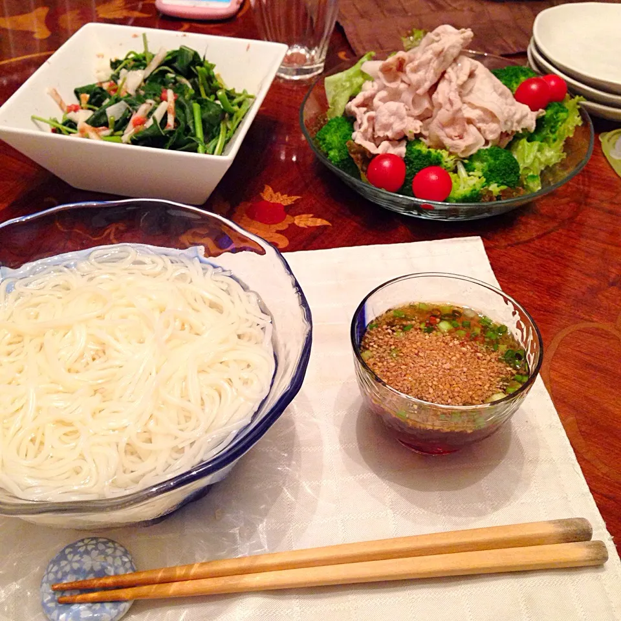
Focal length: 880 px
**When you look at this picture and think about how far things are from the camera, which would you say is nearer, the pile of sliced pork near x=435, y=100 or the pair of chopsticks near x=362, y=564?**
the pair of chopsticks

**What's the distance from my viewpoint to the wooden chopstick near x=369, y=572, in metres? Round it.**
0.38 m

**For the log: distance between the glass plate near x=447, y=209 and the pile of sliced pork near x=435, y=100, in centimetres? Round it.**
9 cm

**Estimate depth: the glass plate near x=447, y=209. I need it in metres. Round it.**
0.54 m

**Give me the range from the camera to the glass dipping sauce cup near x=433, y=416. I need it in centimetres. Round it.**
40 cm

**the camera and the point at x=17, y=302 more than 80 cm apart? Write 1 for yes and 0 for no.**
0

